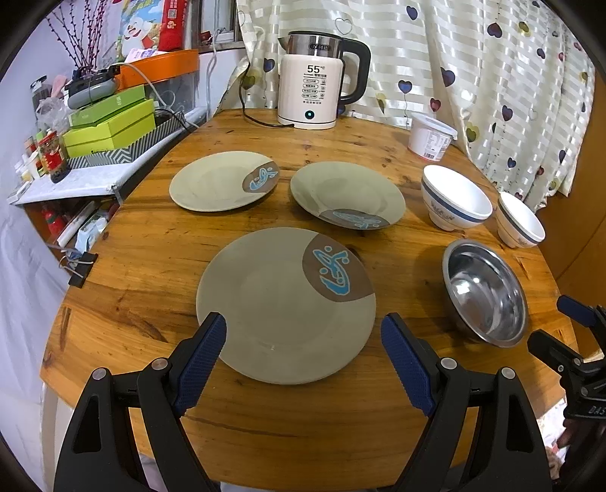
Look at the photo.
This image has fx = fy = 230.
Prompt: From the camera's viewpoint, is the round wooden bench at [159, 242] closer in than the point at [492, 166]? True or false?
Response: True.

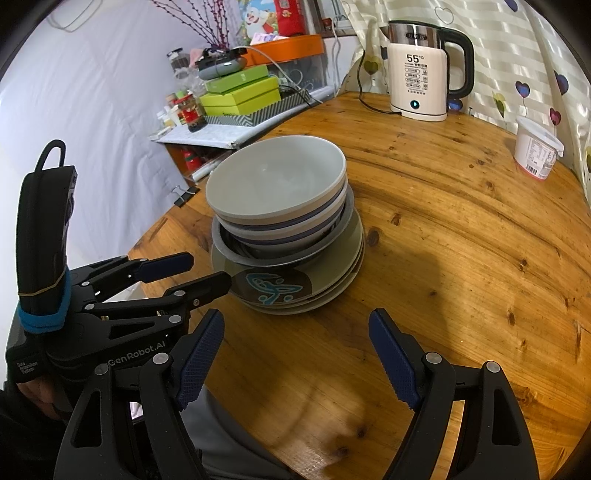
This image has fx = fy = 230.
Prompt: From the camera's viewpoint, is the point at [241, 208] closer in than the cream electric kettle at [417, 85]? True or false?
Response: True.

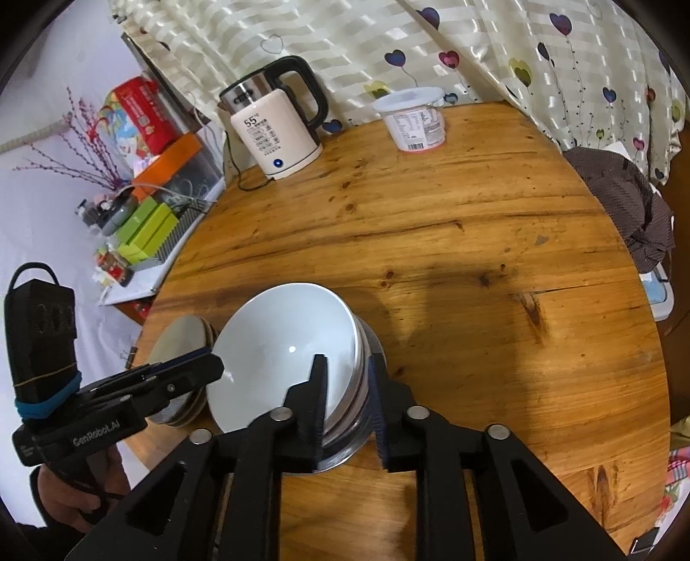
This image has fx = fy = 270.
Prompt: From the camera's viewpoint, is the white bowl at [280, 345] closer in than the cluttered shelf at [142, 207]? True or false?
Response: True.

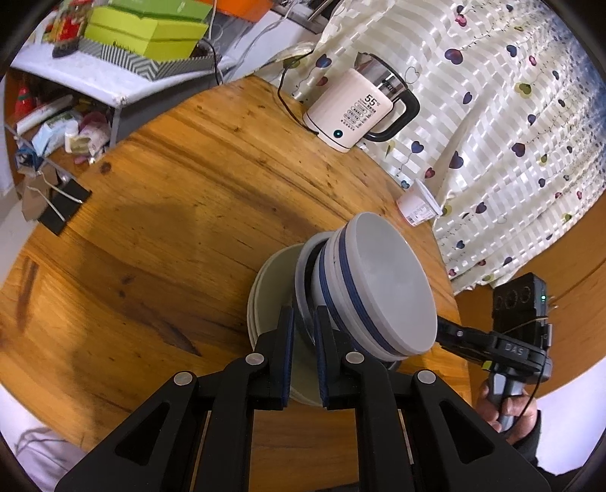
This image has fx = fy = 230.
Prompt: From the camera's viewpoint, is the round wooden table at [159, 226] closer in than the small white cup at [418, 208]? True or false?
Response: True.

